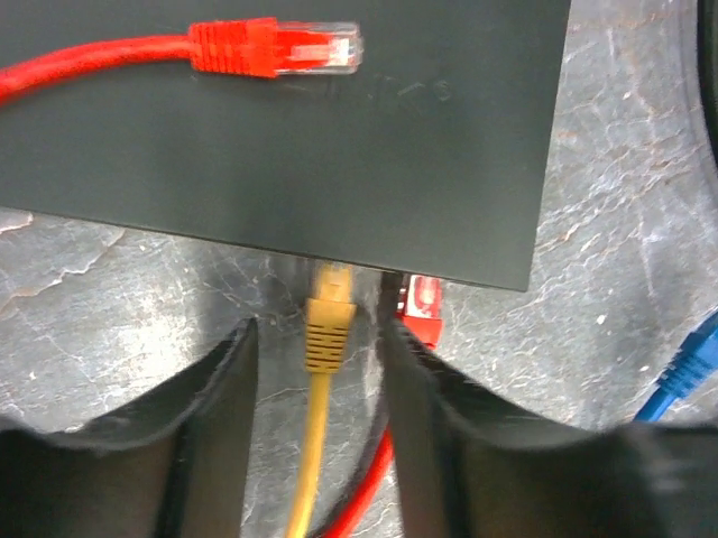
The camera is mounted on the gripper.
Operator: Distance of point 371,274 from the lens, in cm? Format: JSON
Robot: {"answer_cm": 16.5}
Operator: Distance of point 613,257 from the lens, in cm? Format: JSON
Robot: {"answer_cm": 18.4}
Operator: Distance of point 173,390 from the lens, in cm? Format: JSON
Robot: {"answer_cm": 8.9}
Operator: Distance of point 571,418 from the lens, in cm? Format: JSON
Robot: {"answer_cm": 18.1}
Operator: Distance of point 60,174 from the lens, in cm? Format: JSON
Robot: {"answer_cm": 12.2}
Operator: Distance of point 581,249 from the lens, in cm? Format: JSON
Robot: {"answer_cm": 18.1}
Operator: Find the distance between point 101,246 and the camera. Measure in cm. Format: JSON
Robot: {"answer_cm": 14.7}
